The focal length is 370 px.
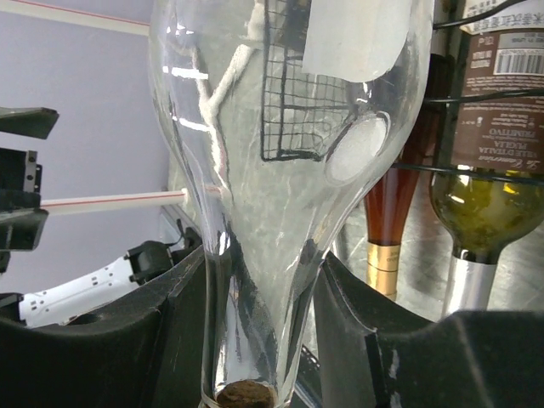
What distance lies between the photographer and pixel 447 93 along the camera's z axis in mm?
258

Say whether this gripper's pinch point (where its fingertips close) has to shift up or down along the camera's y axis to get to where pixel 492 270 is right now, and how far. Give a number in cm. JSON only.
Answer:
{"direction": "down", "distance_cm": 2.7}

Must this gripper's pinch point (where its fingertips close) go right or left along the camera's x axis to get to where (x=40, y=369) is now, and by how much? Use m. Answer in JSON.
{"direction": "left", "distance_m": 0.023}

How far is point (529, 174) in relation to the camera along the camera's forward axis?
21.0 centimetres

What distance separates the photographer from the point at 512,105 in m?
0.205

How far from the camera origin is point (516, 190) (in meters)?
0.215

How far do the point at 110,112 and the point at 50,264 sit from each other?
0.394 meters

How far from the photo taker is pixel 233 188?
0.099m

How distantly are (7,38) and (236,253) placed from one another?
0.825m

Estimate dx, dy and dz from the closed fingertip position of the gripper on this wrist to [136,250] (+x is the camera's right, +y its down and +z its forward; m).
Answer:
(-0.251, 0.069, 0.546)

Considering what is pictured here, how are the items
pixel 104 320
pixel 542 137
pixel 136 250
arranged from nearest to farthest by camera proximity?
pixel 104 320, pixel 542 137, pixel 136 250

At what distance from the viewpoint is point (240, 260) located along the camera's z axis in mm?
104

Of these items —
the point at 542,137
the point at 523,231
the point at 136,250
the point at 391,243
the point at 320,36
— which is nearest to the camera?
the point at 320,36

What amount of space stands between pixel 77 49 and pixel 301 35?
2.713 feet

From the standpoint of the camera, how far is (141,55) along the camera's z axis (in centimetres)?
82.6

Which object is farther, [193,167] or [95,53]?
[95,53]

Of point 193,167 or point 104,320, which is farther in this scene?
point 193,167

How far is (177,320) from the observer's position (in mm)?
80

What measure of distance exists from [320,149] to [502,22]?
0.598ft

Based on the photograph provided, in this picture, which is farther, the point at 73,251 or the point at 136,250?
the point at 73,251

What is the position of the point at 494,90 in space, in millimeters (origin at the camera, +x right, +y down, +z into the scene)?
(129, -66, 209)

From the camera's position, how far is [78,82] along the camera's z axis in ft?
2.552

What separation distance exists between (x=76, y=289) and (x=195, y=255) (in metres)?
0.629

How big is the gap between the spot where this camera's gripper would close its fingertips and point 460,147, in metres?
0.152

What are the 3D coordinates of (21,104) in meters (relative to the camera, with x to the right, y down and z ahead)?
(-0.501, -0.198, 0.740)

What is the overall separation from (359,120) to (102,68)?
2.759ft

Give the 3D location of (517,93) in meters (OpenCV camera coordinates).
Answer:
(0.138, -0.062, 0.202)
